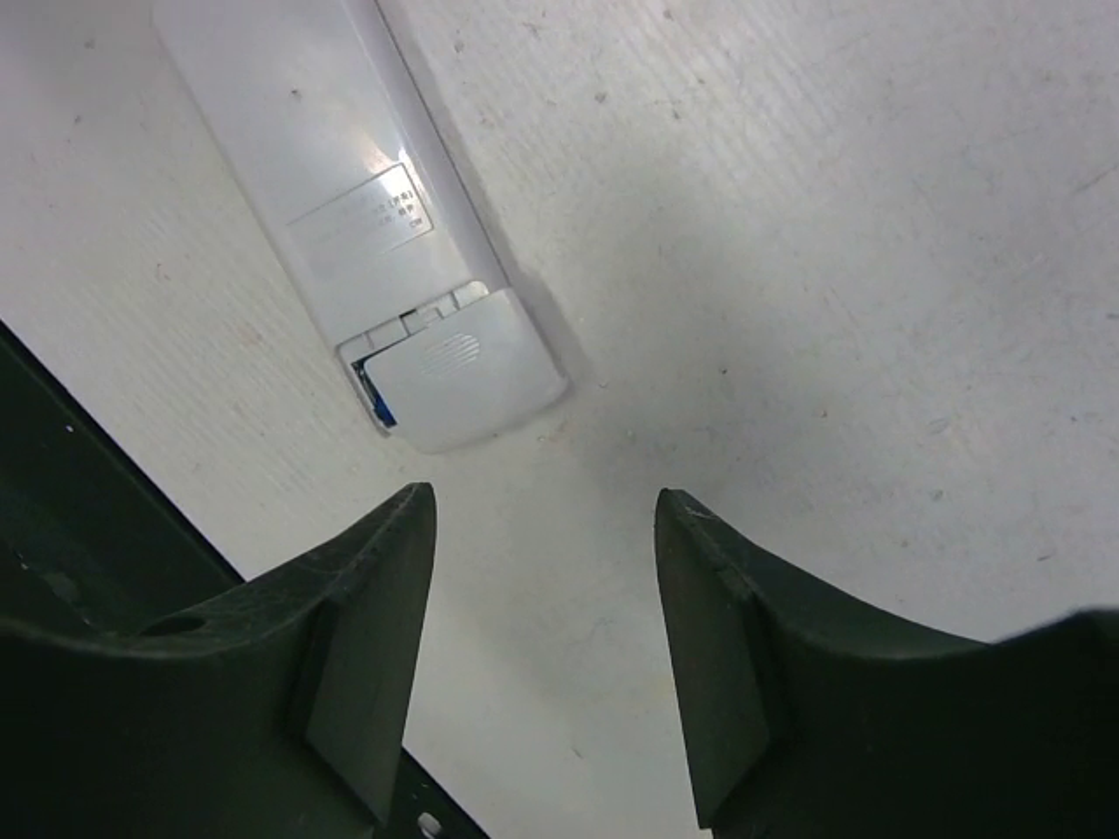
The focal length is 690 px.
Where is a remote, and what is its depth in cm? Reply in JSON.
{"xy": [333, 158], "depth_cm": 17.5}
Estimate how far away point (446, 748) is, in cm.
25.7
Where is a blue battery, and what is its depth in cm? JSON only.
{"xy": [383, 413], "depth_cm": 20.1}
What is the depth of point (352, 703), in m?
0.093
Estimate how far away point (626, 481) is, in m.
0.212
